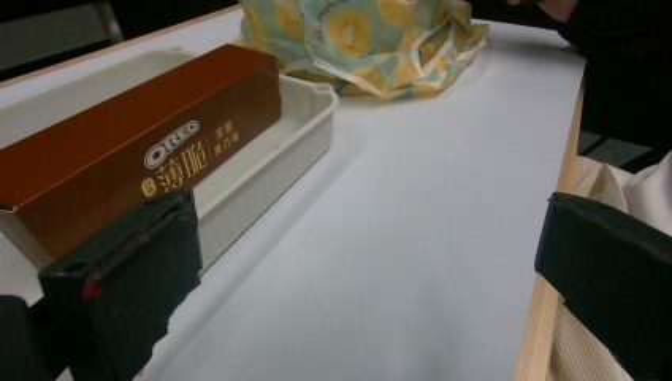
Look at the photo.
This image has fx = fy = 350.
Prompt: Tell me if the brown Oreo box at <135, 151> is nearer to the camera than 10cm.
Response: nope

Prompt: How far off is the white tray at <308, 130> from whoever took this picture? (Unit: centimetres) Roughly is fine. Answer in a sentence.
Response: The estimated depth of the white tray at <308, 130> from the camera is 22cm.

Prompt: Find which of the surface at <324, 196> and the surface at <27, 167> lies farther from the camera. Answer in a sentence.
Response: Seen from the camera, of the surface at <324, 196> and the surface at <27, 167> the further one is the surface at <324, 196>.

